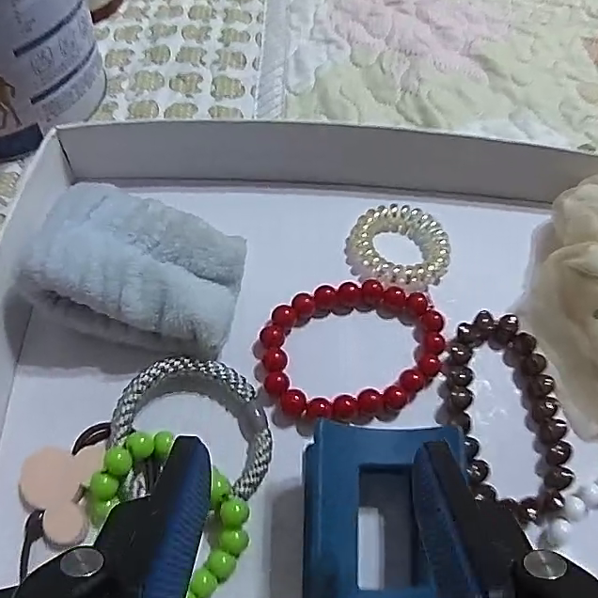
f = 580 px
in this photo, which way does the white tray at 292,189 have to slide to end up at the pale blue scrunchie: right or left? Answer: Left.
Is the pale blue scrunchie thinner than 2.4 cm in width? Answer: No.
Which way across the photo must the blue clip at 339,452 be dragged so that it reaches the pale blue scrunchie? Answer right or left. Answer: Left.
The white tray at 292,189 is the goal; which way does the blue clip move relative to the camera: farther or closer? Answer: Farther.
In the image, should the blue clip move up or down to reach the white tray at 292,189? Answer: Up.
